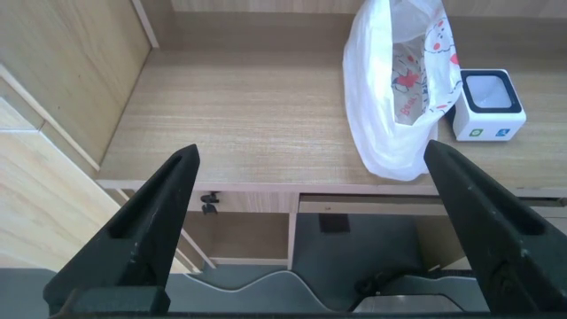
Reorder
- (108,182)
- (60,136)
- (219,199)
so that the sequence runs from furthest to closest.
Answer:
(219,199)
(108,182)
(60,136)

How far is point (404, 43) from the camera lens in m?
0.546

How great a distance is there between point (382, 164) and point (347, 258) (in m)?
0.729

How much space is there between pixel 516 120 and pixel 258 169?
1.282ft

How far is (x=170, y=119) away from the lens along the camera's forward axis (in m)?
0.487

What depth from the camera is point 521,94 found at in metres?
0.530

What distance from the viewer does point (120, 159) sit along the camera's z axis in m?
0.444

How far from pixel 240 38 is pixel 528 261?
24.62 inches

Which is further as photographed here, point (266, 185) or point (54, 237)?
point (54, 237)

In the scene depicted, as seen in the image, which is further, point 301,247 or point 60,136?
point 301,247

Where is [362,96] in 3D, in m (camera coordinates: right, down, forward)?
(0.110, -0.090, 0.384)

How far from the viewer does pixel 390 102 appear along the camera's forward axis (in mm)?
336

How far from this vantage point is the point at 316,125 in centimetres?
48.3

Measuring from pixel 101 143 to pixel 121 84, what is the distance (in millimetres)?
112

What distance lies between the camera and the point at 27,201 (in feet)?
1.635

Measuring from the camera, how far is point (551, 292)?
68mm

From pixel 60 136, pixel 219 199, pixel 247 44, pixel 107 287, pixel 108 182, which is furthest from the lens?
pixel 247 44

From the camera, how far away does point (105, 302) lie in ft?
0.204

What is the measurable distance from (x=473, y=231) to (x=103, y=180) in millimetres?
461

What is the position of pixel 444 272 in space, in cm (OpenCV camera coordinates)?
(55.2, 35.5, 97.4)

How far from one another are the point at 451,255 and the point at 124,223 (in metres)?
0.957

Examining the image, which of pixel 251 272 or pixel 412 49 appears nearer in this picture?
pixel 412 49

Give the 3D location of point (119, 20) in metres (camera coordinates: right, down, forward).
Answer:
(-0.255, -0.233, 0.475)
